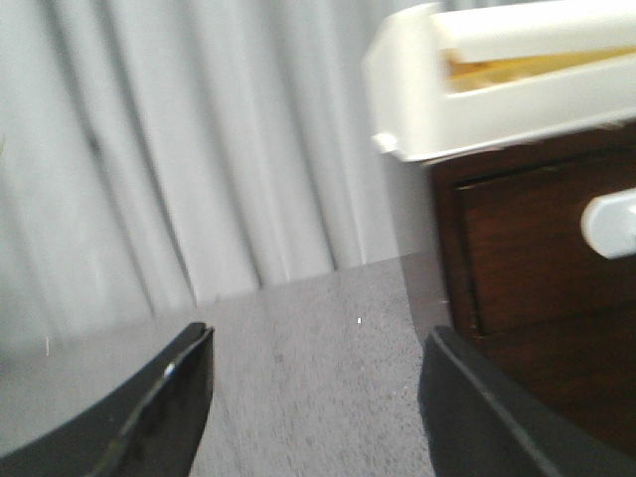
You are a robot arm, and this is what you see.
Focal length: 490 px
Is the gripper more to the left than the drawer at (x=535, y=272) is? Answer yes or no. -> Yes.
Depth to the drawer at (x=535, y=272), please. Use centimeters. No need to be exact. -> Around 24 cm.
